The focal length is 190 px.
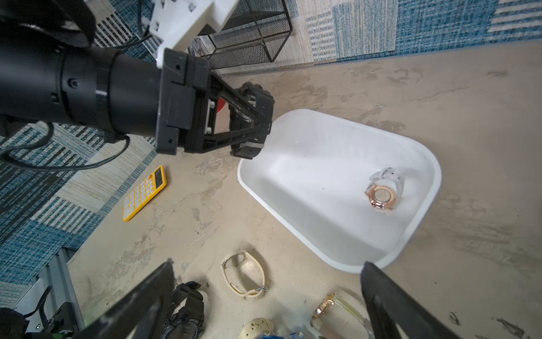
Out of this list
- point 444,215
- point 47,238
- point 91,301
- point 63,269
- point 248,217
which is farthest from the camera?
point 47,238

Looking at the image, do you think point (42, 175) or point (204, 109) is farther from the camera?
point (42, 175)

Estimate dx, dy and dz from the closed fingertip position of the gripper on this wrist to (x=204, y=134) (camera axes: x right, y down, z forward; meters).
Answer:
(-0.055, -0.078, 0.069)

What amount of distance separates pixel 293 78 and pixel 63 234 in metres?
0.79

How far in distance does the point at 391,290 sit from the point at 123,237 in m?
0.56

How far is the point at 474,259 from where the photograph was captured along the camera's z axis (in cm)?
19.5

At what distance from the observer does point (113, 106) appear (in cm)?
13.9

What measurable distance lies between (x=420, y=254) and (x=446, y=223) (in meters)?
0.05

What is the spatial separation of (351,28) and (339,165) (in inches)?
13.41

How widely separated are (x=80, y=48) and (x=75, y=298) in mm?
523

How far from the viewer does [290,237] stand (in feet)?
0.95

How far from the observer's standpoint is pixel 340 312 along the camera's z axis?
0.709 feet

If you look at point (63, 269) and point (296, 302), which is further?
point (63, 269)

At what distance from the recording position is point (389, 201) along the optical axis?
0.24 metres

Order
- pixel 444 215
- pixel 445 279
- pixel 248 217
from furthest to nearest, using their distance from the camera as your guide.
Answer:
pixel 248 217 > pixel 444 215 > pixel 445 279

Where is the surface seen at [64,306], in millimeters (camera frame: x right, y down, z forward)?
(-425, 270, 396)

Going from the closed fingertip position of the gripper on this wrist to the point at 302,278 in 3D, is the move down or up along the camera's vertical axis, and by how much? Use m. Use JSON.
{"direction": "down", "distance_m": 0.085}

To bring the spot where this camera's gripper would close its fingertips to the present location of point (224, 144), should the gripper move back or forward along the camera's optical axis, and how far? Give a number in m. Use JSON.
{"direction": "forward", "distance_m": 0.091}

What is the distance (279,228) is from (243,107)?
0.622 ft

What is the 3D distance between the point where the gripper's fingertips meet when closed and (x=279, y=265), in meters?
0.20

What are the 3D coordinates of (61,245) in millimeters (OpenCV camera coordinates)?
(-601, 212, 554)

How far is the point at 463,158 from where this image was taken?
0.819 ft

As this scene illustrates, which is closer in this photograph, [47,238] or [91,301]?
[91,301]

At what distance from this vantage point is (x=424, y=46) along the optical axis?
0.41 meters

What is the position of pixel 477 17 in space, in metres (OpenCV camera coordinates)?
(0.374, -0.250, 0.338)

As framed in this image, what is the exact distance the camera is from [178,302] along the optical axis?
0.869 feet

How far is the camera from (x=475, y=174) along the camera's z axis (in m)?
0.23
